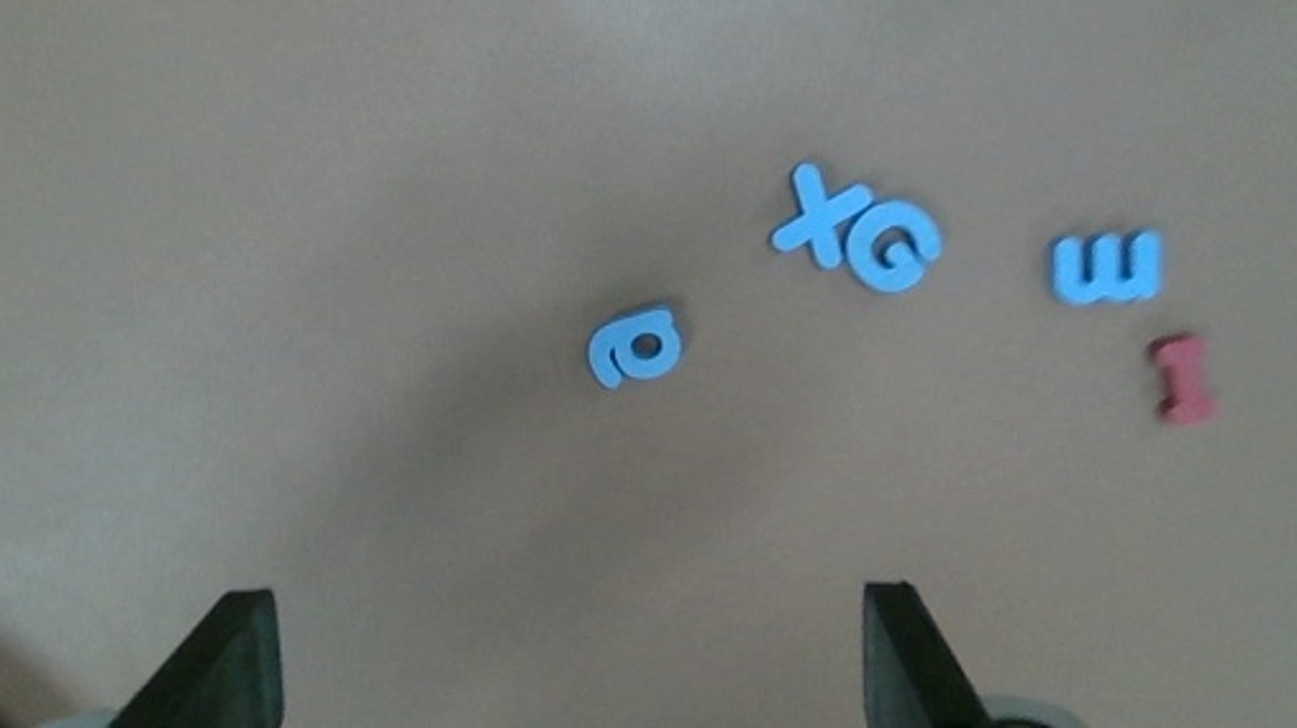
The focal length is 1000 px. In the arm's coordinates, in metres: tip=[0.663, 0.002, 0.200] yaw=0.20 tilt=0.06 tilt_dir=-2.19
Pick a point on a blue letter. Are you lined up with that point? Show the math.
Blue letter: pixel (613, 357)
Spot straight below the gripper: (625, 325)
Error right in the picture ≈ -0.005 m
Error up in the picture ≈ -0.012 m
Picture right, in the arm's axes = (cos(yaw), sin(yaw)) = (cos(0.20), sin(0.20)) = (0.980, 0.199)
Picture up, in the arm's axes = (-sin(yaw), cos(yaw)) = (-0.199, 0.980)
Move = error right × picture right + error up × picture up = -0.005 × (0.980, 0.199) + (-0.012) × (-0.199, 0.980) = (-0.003, -0.013) m
Goal = tip + move = (0.663, 0.002) + (-0.003, -0.013) = (0.660, -0.011) m
Length of the move = √((-0.003)² + (-0.013)²) = 0.013 m
Lined up (within 0.02 m)? 0.013 < 0.02, so yes
